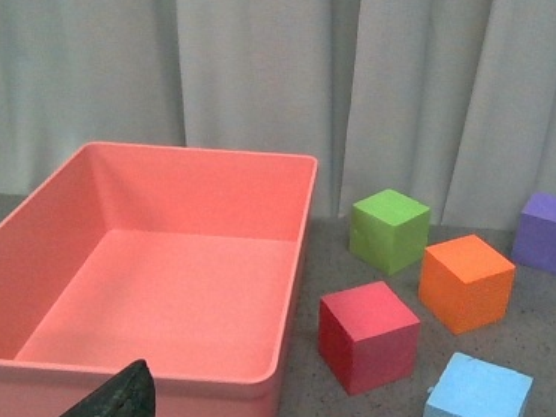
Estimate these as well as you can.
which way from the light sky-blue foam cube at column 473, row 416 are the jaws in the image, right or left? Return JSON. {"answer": "left"}
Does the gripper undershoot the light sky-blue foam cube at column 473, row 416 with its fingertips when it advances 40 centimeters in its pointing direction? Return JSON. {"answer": false}
